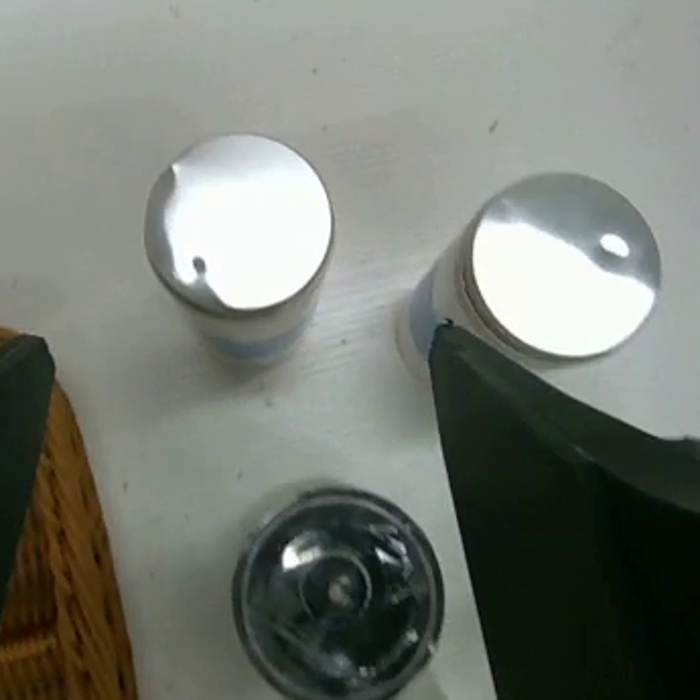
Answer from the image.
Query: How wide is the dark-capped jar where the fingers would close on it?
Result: 0.062 m wide.
